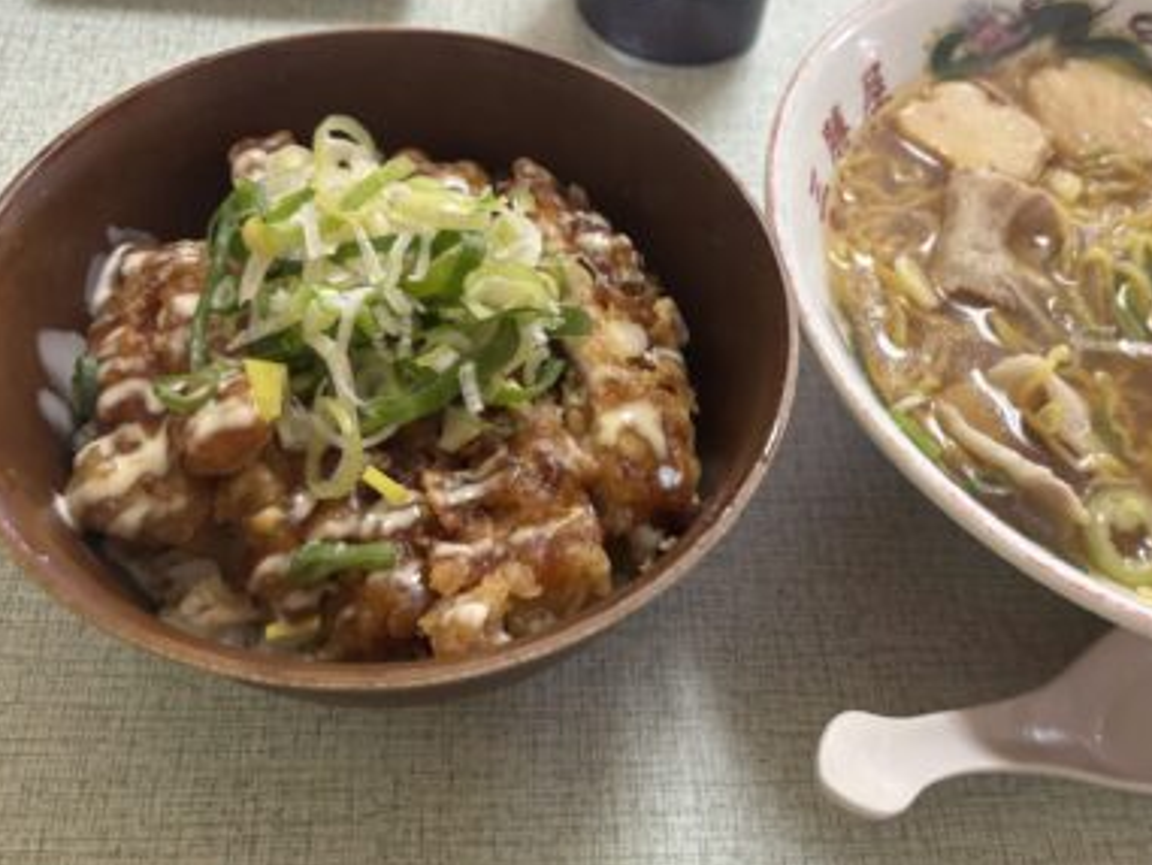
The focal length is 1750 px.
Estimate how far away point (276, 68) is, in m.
0.451
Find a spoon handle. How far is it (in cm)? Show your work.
Pixel: (908, 754)
Endpoints: (817, 775), (1008, 730)
Span in the image = √((1008 - 817)² + (775 - 730)²) = 196 px
Actual span ≈ 4.5 cm
Distance = focal length × actual span / span in the image = 1750 × 4.5 / 196 = 40.2 cm
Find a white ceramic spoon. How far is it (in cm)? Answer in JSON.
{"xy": [1090, 733], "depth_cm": 43.1}
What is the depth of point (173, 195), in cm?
45.1
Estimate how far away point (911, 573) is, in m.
0.469
